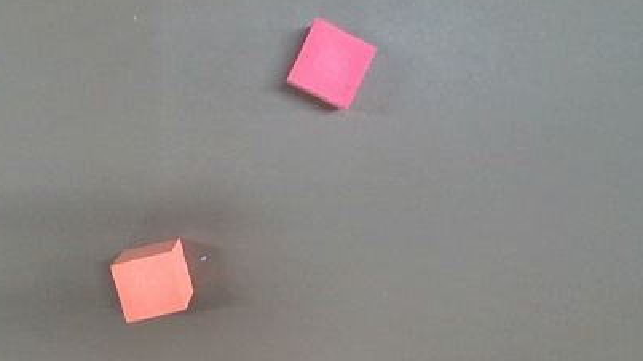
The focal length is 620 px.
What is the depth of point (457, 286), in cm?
65.4
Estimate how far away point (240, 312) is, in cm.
66.1
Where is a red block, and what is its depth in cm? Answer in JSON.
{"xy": [150, 275], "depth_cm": 59.1}
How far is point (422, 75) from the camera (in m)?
0.610
